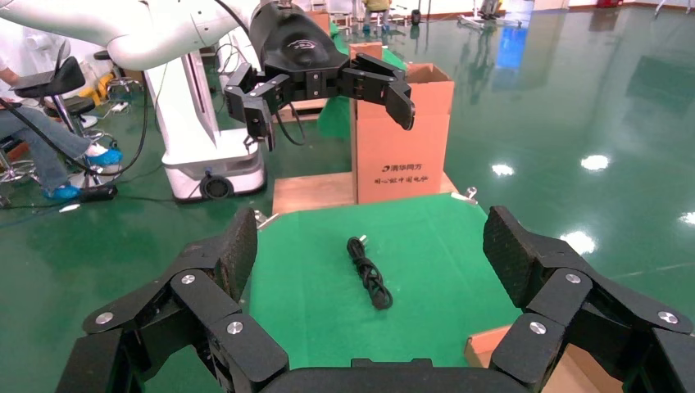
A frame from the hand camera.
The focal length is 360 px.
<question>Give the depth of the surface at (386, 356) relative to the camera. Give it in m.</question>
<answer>0.587 m</answer>
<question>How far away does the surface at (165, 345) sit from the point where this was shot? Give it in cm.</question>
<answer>9.4 cm</answer>
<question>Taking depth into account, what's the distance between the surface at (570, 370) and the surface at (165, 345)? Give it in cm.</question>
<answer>65.8 cm</answer>
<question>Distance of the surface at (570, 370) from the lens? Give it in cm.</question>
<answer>56.3 cm</answer>
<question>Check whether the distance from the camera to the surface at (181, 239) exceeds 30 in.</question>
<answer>yes</answer>
